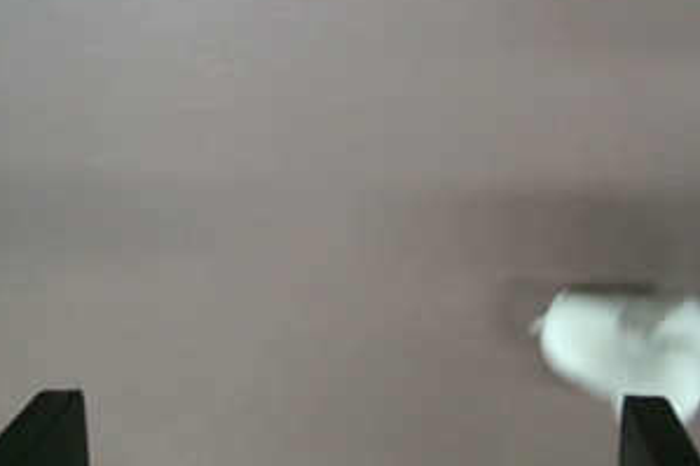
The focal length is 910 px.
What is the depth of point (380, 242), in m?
0.348
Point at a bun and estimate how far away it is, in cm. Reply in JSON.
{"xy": [633, 343], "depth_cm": 33.1}
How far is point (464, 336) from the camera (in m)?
0.351
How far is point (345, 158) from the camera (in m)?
0.344
